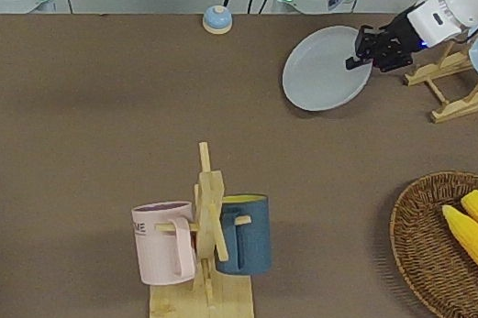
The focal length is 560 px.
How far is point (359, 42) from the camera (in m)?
1.009
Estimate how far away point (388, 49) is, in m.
1.001
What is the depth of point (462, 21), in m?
0.890
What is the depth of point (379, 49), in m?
1.011
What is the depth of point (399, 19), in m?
0.967
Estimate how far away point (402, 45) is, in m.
0.968
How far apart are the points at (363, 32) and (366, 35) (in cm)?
0.8
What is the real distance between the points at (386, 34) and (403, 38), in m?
0.032
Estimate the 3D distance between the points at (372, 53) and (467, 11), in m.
0.182
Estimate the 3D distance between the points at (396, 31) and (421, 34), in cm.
8.1
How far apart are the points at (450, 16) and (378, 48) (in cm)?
14.5
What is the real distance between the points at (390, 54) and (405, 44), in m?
0.056
